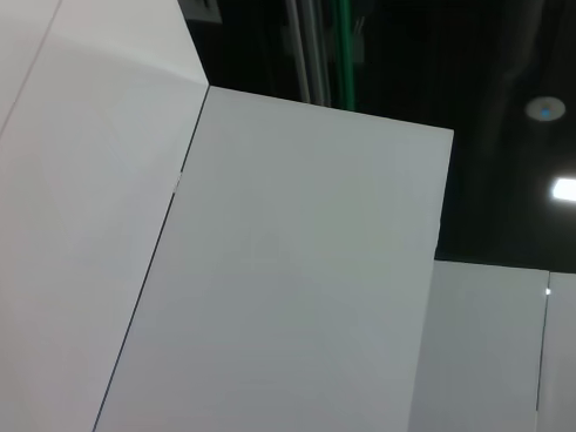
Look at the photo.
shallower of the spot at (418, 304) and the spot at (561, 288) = the spot at (418, 304)
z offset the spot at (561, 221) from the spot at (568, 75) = 2.6 feet
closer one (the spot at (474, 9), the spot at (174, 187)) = the spot at (174, 187)
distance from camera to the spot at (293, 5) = 7.7 feet
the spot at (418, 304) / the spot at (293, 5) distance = 5.6 feet
